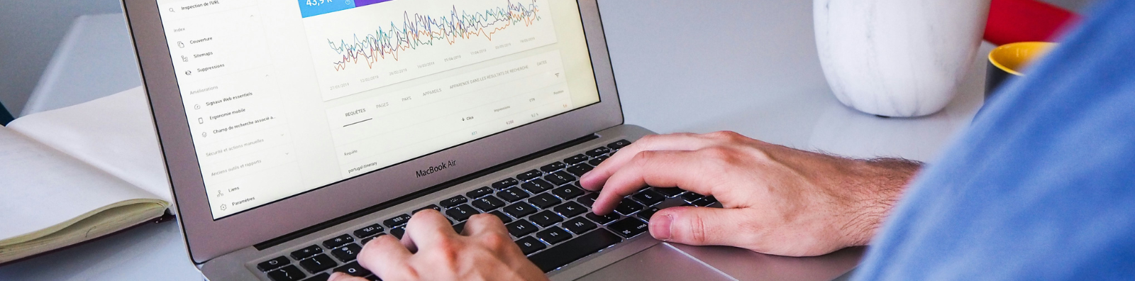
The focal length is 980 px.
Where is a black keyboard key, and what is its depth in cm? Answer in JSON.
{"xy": [574, 250], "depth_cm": 63.8}
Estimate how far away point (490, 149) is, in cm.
76.0
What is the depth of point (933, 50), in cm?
83.7
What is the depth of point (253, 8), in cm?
65.5
